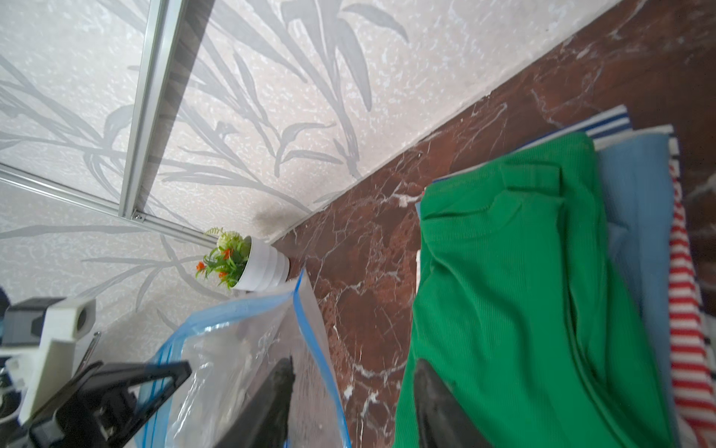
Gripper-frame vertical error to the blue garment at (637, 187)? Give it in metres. up: 0.030 m
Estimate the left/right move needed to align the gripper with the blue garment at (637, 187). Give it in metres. right: 0.206 m
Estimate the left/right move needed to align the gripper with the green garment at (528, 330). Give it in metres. right: 0.135 m
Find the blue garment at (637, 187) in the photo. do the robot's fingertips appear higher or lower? lower
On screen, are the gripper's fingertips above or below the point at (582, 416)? above
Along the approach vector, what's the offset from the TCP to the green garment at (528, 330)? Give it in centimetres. around 7.6 cm
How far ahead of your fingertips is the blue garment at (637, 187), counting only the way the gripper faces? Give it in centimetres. around 11.2 cm
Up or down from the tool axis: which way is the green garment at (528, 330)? down
